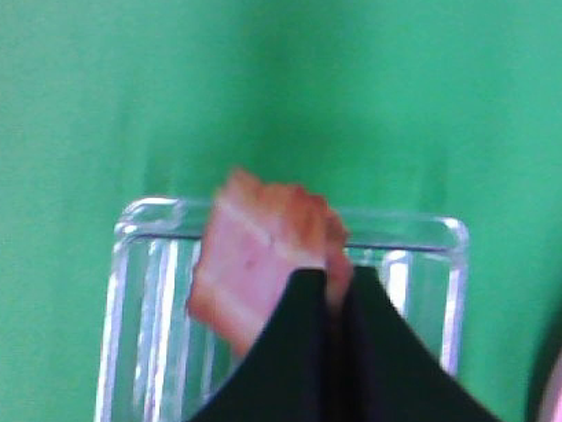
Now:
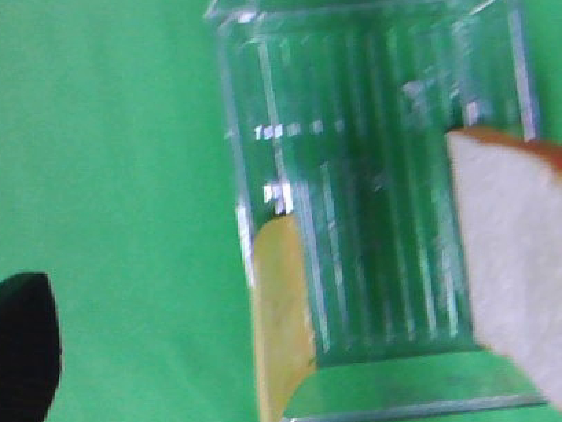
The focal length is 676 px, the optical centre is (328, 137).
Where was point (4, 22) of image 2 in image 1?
out of view
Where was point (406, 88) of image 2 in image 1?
hidden
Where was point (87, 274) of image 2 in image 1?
out of view
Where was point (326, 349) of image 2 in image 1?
out of view
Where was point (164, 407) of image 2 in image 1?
out of view
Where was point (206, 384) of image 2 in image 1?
out of view
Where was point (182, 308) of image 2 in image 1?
out of view
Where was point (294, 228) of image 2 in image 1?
out of view
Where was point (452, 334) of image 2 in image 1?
out of view
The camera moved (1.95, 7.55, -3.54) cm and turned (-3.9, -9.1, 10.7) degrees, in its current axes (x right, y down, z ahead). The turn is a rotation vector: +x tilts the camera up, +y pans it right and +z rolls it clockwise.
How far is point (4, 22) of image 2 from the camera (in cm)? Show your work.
Same point in image 1: out of view, so can't triangulate
Depth by eye ≈ 32.9 cm
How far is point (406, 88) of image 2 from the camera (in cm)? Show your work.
Same point in image 1: hidden, so can't triangulate
Depth by eye ≈ 33.7 cm
